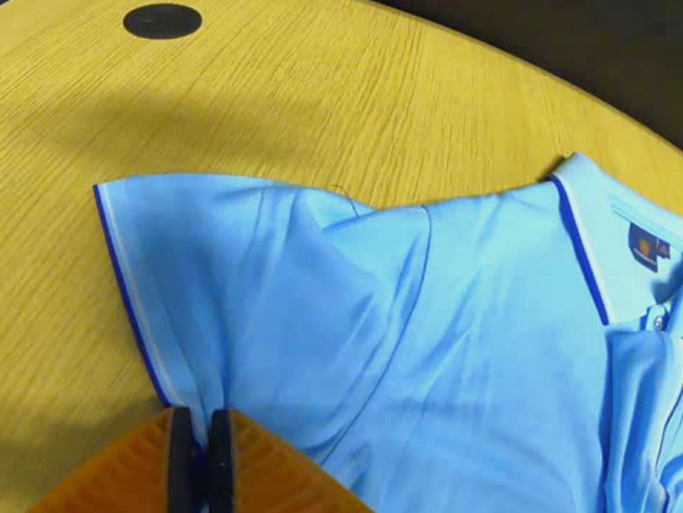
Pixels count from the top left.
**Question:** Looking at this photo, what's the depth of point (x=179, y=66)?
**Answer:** Point (x=179, y=66) sits about 9.2 in away.

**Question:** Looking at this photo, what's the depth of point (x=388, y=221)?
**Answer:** Point (x=388, y=221) sits about 8.0 in away.

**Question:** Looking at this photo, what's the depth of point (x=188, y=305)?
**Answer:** Point (x=188, y=305) sits about 6.4 in away.

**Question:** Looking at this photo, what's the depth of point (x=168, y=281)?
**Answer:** Point (x=168, y=281) sits about 6.4 in away.

